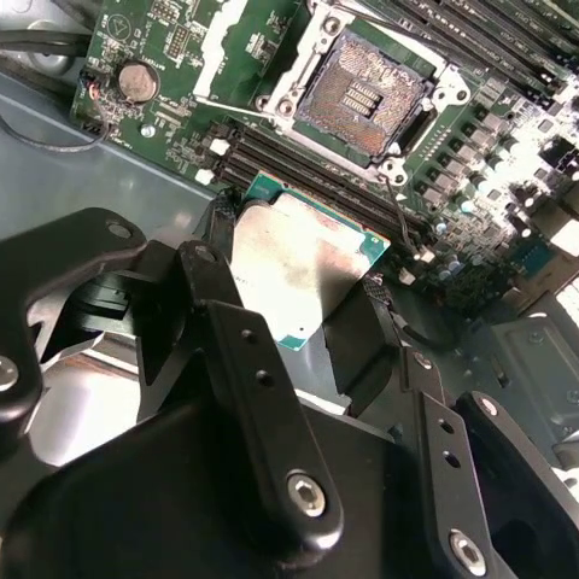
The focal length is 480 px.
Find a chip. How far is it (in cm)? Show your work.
Pixel: (363, 97)
Opposite edges: (319, 72), (410, 121)
Span in pixels = sqrt((410 - 319)^2 + (121 - 72)^2) = 103 px
Physical span ≈ 5.9 cm
Distance = focal length * physical span / span in pixels = 480 * 5.9 / 103 = 27.5 cm
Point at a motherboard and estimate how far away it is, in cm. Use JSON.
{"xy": [468, 129], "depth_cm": 27.1}
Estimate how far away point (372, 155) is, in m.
0.280
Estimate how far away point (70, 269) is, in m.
0.087
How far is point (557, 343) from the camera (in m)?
0.269
